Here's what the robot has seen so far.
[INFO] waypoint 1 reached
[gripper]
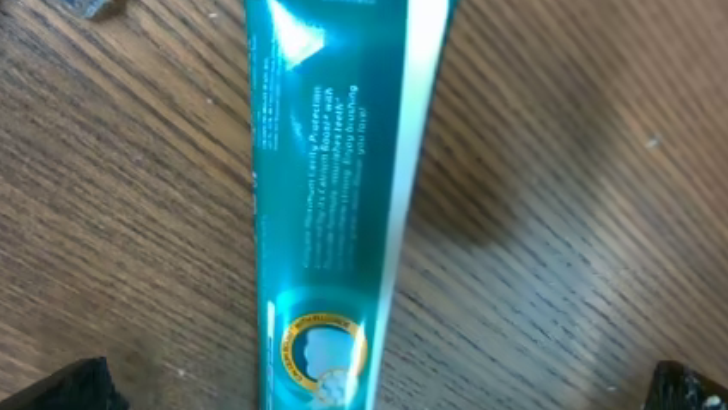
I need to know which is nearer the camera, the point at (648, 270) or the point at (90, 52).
The point at (90, 52) is nearer.
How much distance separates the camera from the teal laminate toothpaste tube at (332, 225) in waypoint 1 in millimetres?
Its depth is about 90 millimeters.
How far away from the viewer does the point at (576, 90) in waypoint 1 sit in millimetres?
105 millimeters.
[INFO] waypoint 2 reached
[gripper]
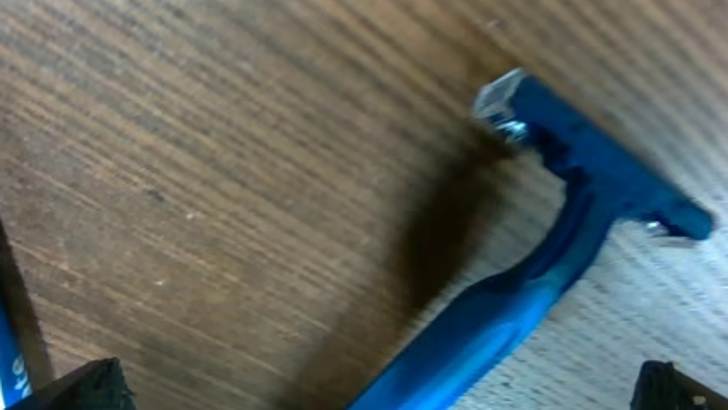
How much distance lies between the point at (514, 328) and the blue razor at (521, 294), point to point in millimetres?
I get 6 millimeters.
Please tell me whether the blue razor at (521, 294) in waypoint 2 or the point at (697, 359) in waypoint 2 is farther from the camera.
Looks like the point at (697, 359) in waypoint 2.
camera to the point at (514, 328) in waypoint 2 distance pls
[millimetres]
About 84 millimeters.
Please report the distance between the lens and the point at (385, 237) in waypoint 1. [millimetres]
It's roughly 92 millimeters from the lens.
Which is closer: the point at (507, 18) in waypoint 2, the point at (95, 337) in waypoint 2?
That's the point at (507, 18) in waypoint 2.
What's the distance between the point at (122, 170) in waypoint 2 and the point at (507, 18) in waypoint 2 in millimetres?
Just about 66 millimeters.
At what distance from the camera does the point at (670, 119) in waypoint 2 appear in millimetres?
I'd estimate 90 millimeters.
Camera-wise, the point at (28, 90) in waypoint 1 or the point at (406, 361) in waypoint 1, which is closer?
Looks like the point at (28, 90) in waypoint 1.
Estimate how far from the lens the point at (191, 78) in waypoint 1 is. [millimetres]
Maybe 94 millimeters.
